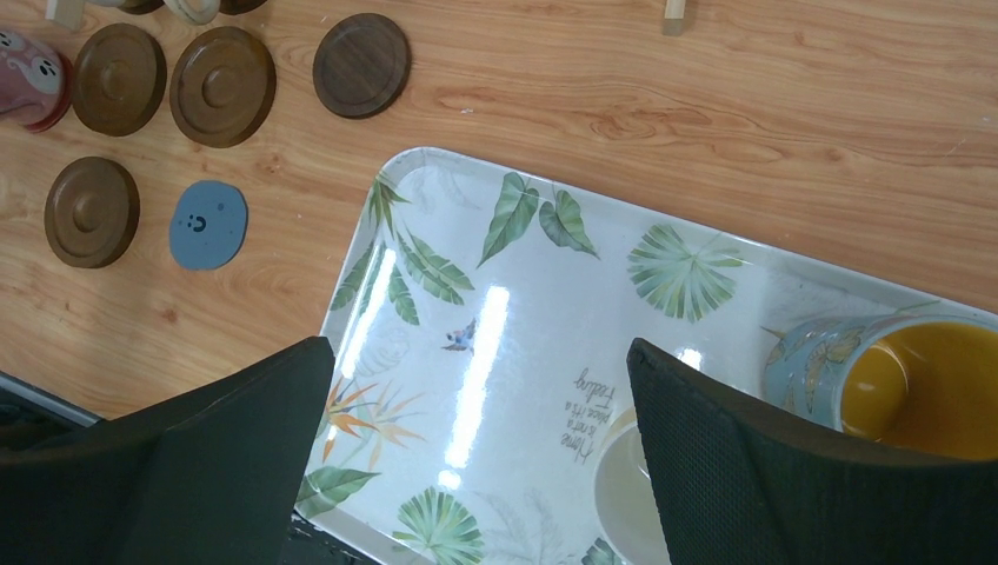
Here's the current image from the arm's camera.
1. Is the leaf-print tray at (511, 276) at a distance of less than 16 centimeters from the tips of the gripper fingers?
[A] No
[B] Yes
[A] No
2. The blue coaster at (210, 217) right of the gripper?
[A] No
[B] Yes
[A] No
